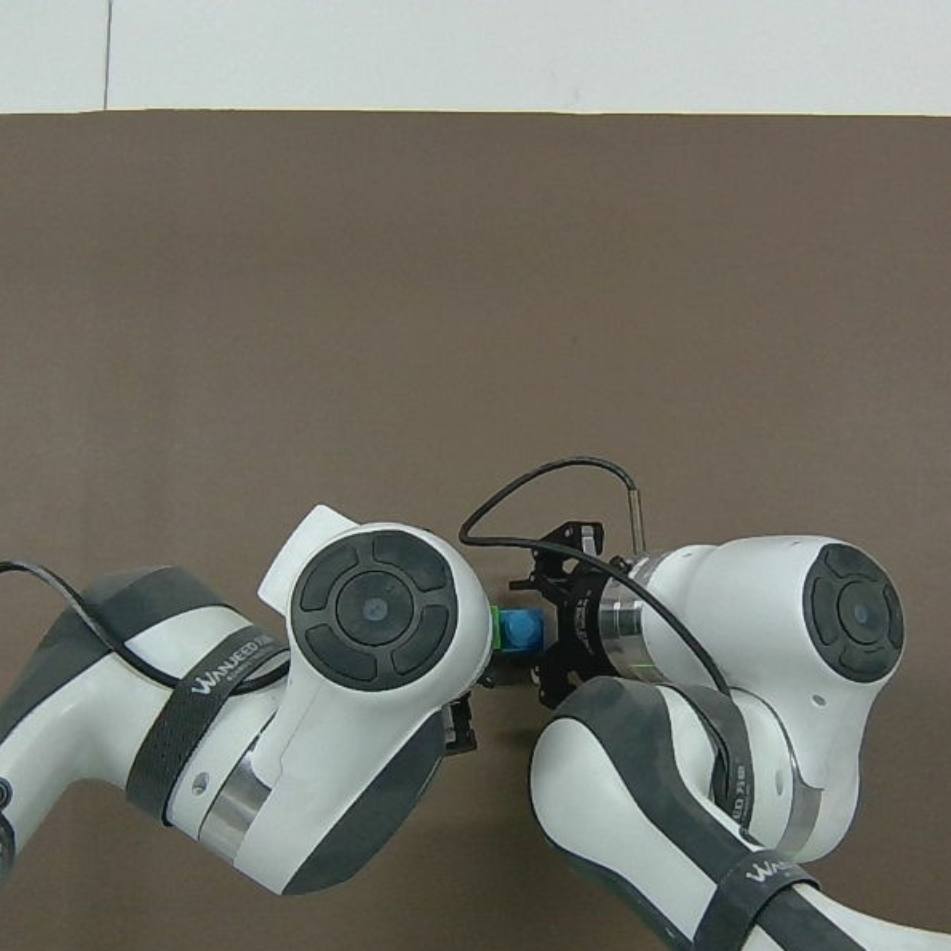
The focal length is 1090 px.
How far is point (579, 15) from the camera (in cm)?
91.6
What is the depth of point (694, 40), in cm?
91.2
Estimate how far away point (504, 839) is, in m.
0.837
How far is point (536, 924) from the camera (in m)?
0.826
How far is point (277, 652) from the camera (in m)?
0.505
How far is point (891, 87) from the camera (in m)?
0.902
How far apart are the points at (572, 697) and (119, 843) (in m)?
0.470
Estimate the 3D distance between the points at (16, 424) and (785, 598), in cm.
65.4
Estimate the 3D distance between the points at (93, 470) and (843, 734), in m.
0.617
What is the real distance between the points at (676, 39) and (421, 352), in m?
0.341
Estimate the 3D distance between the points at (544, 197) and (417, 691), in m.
0.565
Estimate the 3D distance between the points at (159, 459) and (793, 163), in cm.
56.6
